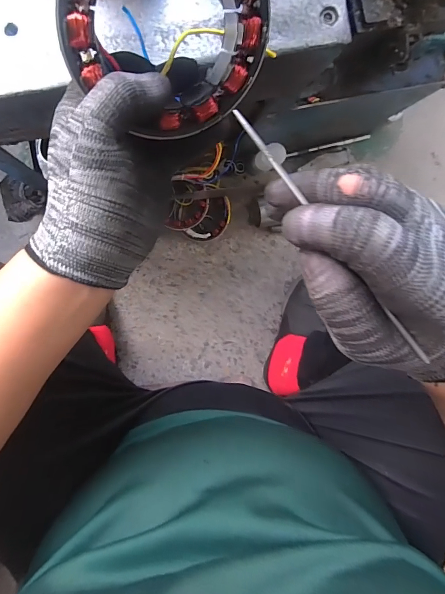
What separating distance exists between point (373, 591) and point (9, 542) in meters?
0.32

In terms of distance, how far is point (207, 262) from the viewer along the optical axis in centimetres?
79.3

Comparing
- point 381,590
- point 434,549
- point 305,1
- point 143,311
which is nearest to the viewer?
point 381,590

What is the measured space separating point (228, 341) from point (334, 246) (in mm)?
671

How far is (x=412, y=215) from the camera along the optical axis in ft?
0.58

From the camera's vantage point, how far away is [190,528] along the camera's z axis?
0.28 metres

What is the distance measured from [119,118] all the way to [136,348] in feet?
2.22

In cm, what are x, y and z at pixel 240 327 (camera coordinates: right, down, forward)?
(2.9, 5.5, 81.8)

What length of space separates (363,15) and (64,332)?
53.5 cm

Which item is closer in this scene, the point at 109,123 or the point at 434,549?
the point at 109,123

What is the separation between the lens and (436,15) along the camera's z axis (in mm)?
472

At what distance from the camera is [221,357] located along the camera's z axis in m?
0.83

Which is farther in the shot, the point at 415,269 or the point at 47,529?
the point at 47,529

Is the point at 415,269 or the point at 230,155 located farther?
the point at 230,155

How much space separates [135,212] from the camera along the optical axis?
201mm

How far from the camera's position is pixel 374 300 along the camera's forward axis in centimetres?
18.9

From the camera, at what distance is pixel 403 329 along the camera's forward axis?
0.638 feet

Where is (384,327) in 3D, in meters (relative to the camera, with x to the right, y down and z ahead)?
(0.078, 0.012, 0.194)

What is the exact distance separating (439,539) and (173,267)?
571 millimetres

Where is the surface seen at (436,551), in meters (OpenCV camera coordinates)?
(0.204, 0.242, 0.430)

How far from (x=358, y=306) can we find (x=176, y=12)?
1.103ft

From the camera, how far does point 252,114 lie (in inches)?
23.87

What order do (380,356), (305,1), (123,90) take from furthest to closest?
(305,1) > (380,356) > (123,90)
